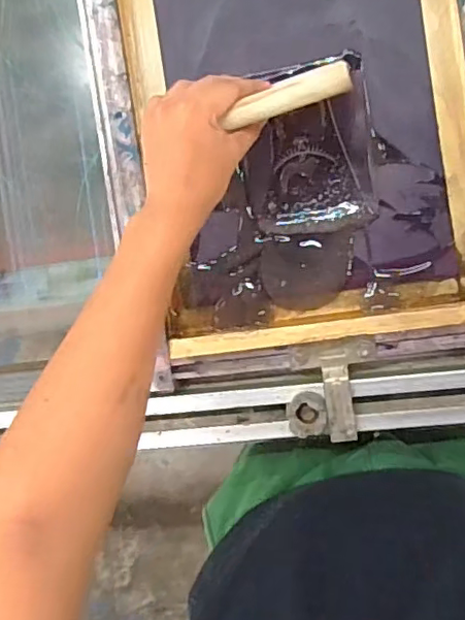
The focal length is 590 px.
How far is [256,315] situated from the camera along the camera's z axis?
23.74 inches

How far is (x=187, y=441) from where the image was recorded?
0.608 metres

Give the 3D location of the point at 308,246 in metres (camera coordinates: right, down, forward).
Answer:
(0.077, -0.065, 0.582)

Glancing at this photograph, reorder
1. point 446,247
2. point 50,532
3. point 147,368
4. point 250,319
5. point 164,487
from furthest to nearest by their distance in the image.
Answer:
1. point 164,487
2. point 250,319
3. point 446,247
4. point 147,368
5. point 50,532

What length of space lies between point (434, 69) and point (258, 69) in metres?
0.173

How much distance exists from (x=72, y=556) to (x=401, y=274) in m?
0.370

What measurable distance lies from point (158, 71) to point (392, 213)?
0.275 m

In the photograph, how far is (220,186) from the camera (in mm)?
471

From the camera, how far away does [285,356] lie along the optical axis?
1.899 feet

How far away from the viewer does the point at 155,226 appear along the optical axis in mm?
438

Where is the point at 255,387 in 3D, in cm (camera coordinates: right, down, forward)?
(2.4, 7.4, 59.5)

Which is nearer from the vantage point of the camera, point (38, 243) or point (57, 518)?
point (57, 518)

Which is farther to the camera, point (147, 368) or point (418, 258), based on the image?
point (418, 258)

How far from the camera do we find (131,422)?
15.92 inches

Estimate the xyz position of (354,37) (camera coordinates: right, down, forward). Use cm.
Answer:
(12.0, -26.8, 54.8)

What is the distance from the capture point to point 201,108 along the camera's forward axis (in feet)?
1.440

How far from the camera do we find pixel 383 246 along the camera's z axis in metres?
0.564

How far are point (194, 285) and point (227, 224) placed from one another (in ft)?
0.232

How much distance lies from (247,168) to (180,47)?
0.456 ft

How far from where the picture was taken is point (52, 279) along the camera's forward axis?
25.59 inches

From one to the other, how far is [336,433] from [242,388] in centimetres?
10.2

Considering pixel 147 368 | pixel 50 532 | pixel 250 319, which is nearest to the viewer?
pixel 50 532

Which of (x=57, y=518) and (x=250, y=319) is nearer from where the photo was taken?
(x=57, y=518)
